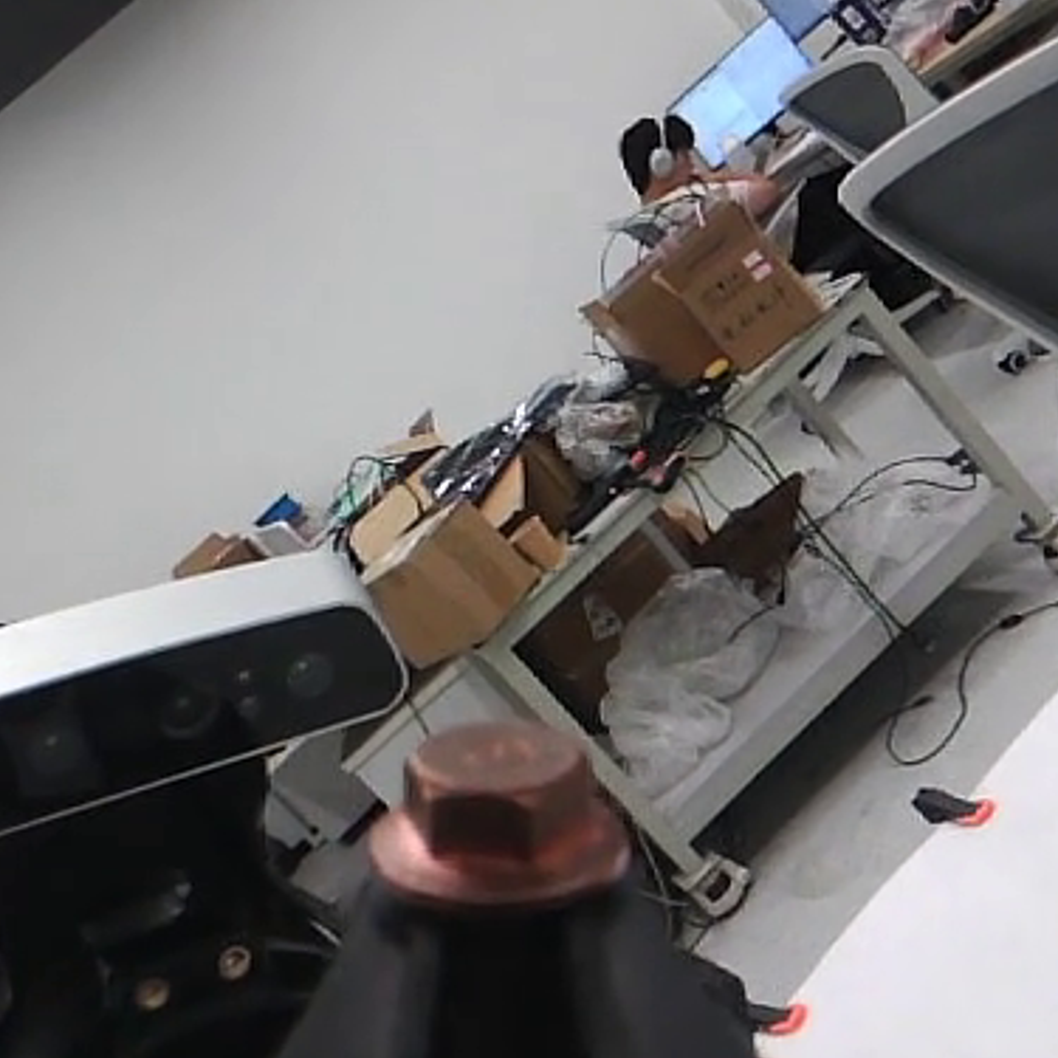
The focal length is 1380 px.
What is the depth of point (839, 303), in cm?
240.5
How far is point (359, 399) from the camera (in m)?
3.808
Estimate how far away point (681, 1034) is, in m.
0.092
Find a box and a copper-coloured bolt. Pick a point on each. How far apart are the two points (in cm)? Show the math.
Box: at (452, 579), depth ~ 226.6 cm
Copper-coloured bolt: at (500, 825), depth ~ 9.8 cm
Gap in the image plane ~ 6.7 cm
Depth gap = 226.6 - 9.8 = 216.8 cm
Total distance = sqrt(gap in the image plane**2 + depth gap**2) = sqrt(6.7**2 + 216.8**2) = 216.9 cm
